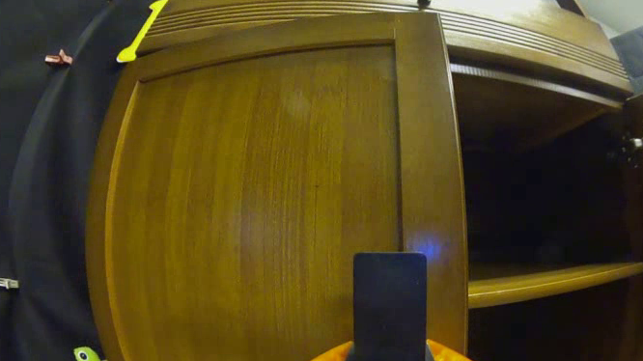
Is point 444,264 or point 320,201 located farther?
point 320,201

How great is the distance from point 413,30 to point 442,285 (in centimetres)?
21.3

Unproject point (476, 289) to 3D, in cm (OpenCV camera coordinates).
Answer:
(12.2, 10.0, 21.2)

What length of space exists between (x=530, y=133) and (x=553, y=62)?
192 millimetres

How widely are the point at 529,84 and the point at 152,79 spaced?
0.369m

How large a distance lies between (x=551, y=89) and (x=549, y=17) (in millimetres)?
130

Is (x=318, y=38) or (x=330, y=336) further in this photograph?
(x=318, y=38)

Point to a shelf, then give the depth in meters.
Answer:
(551,282), 0.199 meters

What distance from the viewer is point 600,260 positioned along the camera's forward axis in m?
0.268

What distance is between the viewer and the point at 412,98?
197 mm

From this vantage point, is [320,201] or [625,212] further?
[625,212]

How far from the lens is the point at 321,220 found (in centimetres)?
19.5

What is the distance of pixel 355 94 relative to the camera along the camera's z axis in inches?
8.31

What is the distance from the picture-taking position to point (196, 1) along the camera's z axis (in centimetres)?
27.1

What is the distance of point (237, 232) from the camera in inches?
8.04

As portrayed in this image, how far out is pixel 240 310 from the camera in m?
0.191

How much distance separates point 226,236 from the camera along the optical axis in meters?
0.206

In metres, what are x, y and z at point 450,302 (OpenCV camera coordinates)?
(0.074, 0.083, 0.158)

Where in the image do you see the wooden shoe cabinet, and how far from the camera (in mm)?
[387,4], 258 mm
